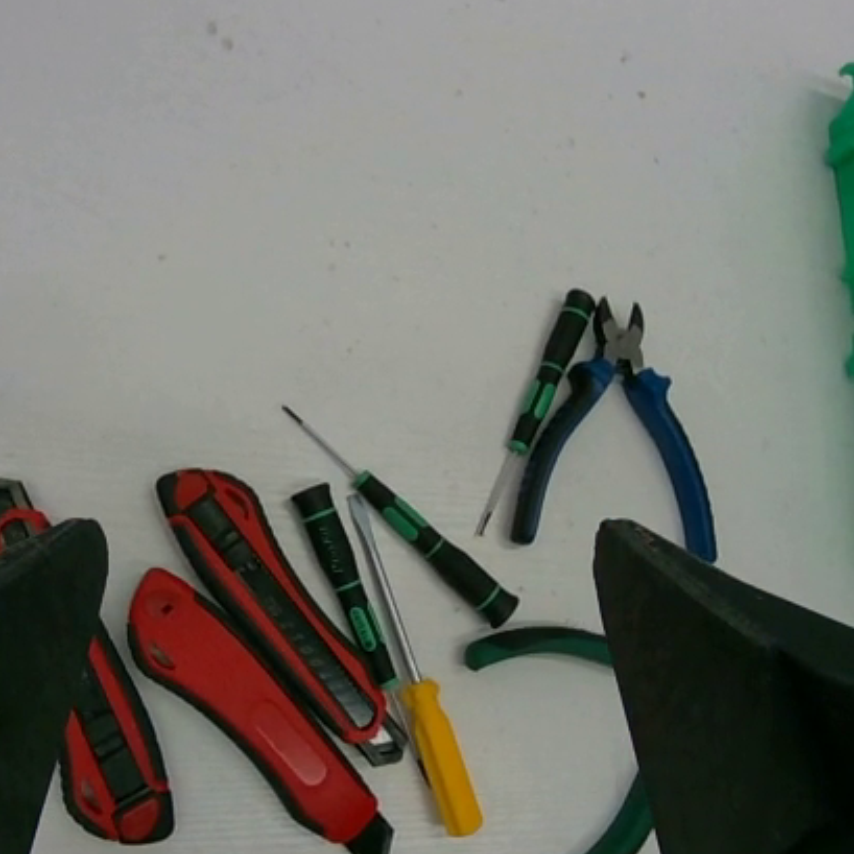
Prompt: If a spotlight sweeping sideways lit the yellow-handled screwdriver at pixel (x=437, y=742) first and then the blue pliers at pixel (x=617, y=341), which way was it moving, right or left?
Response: right

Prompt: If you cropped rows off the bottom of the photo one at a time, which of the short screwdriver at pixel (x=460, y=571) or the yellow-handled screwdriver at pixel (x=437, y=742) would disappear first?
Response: the yellow-handled screwdriver

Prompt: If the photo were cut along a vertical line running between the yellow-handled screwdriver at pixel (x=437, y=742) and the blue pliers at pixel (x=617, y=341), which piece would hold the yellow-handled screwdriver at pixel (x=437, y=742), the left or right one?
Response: left

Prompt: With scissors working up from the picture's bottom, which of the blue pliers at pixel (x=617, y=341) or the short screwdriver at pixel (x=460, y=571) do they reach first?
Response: the short screwdriver

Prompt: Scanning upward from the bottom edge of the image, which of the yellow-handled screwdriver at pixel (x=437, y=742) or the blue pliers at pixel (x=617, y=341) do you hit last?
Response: the blue pliers

